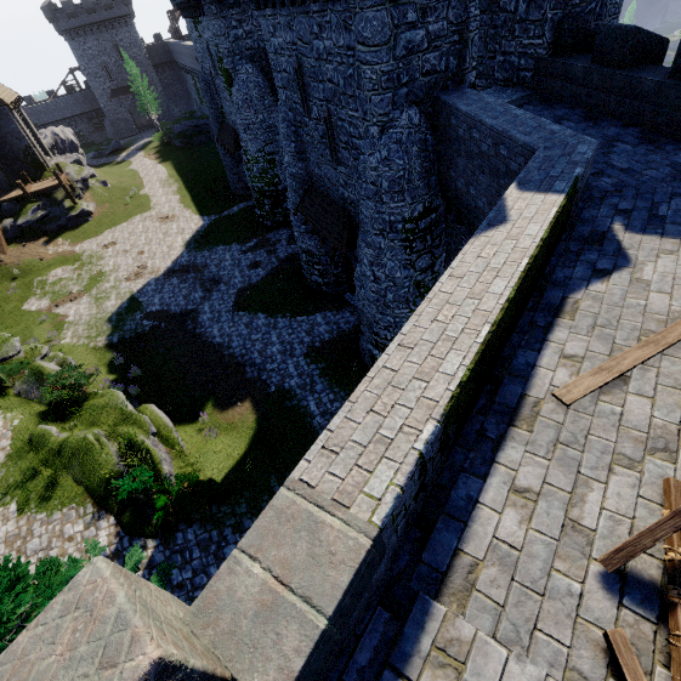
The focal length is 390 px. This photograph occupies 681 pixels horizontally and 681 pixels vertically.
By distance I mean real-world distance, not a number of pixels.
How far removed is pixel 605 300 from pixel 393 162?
8.63 meters

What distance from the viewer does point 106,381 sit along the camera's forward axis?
65.5 ft

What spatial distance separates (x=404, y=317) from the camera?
15.8 metres

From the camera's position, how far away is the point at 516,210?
6321 millimetres

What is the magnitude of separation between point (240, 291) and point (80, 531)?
16165 millimetres

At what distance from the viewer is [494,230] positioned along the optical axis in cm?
602

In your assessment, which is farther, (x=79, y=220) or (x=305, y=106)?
(x=79, y=220)

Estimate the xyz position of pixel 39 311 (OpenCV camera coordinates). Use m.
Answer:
(-21.11, -1.99, 27.53)

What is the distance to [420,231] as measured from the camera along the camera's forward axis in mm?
14061

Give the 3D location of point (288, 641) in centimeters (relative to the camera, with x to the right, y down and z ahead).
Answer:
(-36, 208, 260)

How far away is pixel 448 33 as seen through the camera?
11.6m

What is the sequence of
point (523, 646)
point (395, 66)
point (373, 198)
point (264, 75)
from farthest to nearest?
1. point (264, 75)
2. point (373, 198)
3. point (395, 66)
4. point (523, 646)

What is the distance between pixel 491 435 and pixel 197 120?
205 feet

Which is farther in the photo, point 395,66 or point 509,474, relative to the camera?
point 395,66

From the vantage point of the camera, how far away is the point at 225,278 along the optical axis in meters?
27.2

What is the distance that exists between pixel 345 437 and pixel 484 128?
9.48 m

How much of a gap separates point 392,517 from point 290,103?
1935cm

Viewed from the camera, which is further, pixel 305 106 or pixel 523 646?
pixel 305 106

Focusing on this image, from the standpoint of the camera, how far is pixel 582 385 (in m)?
4.84

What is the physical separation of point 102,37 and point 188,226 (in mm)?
48742

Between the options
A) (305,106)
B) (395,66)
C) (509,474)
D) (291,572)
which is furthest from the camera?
(305,106)

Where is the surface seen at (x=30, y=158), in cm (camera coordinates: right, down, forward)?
(-3011, -1764, 3881)

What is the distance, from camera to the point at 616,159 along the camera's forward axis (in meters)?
9.28
